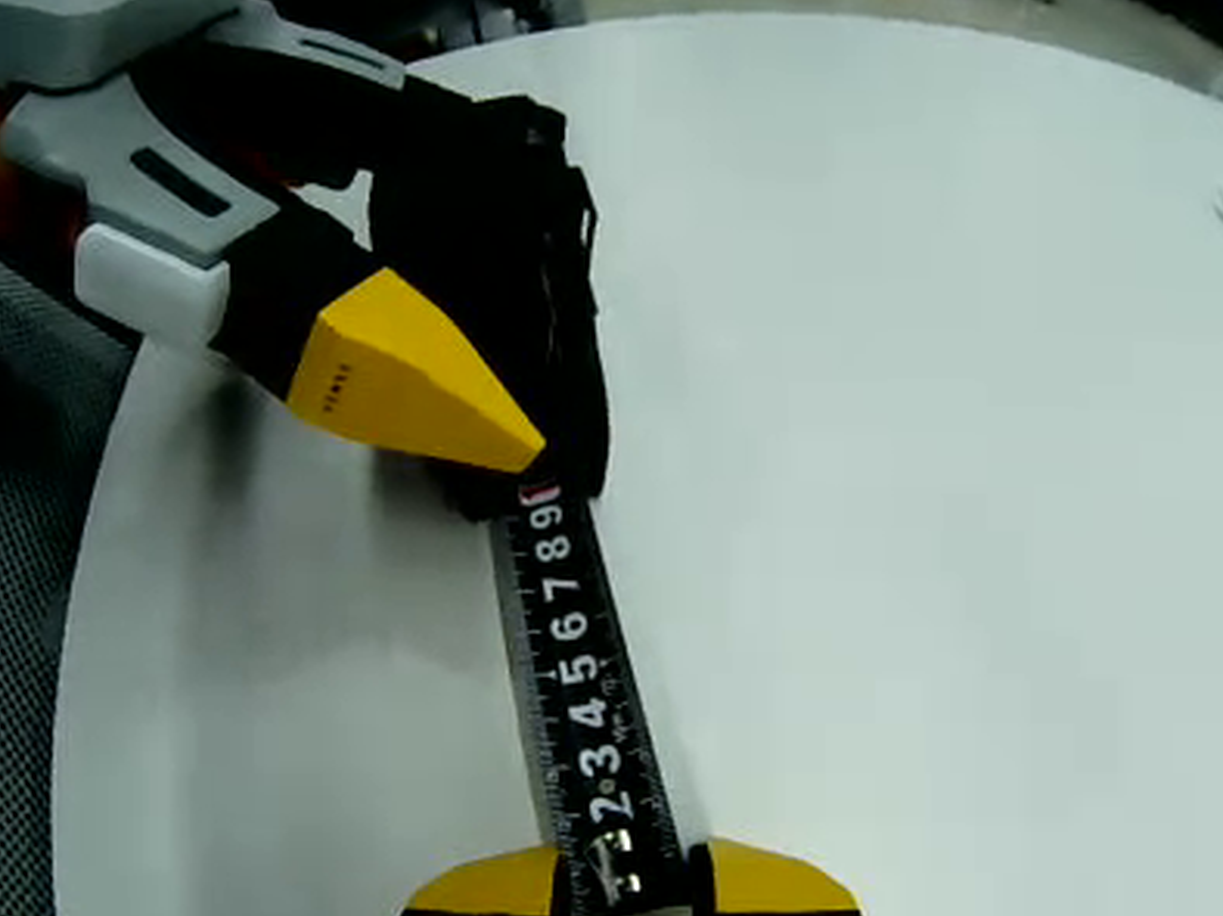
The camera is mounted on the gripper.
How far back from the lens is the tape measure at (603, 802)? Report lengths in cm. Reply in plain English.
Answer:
The tape measure at (603, 802) has a depth from the camera of 11 cm.
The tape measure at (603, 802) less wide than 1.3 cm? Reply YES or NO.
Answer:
NO
